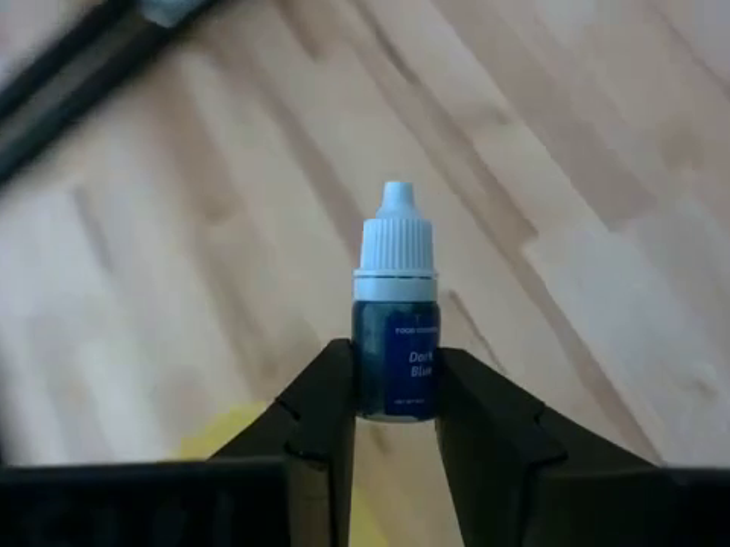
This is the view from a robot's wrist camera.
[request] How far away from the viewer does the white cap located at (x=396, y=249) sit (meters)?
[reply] 0.099
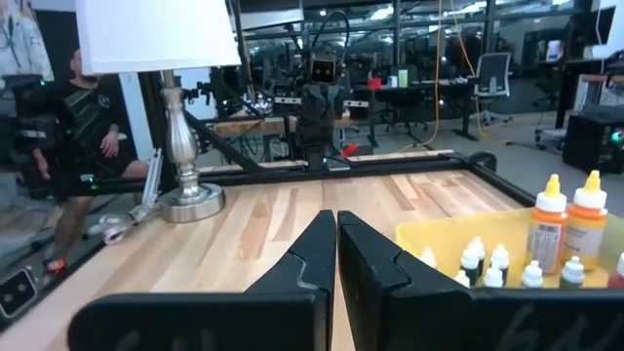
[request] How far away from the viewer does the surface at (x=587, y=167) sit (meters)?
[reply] 2.979
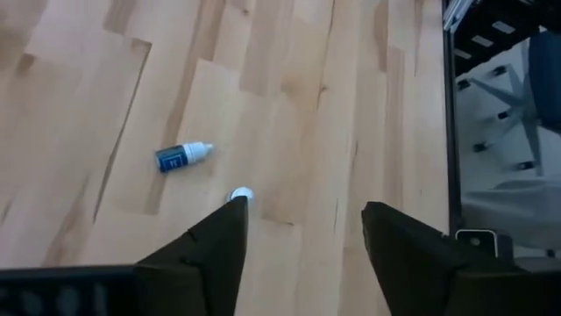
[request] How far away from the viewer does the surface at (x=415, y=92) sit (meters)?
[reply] 0.369
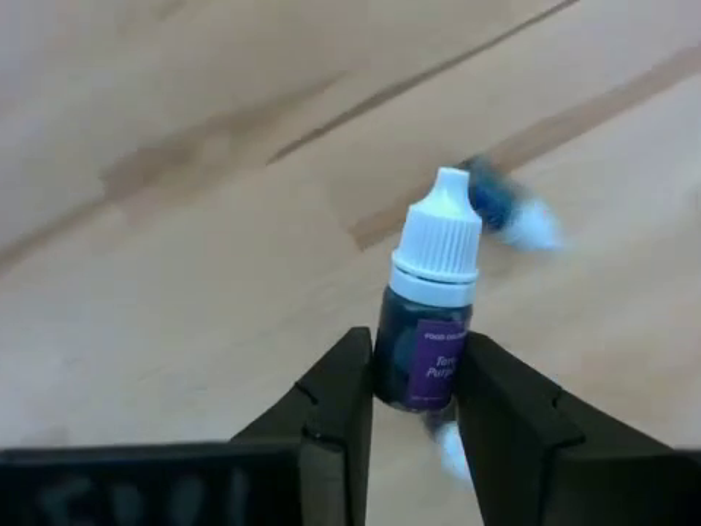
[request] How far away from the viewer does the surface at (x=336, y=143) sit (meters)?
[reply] 0.167
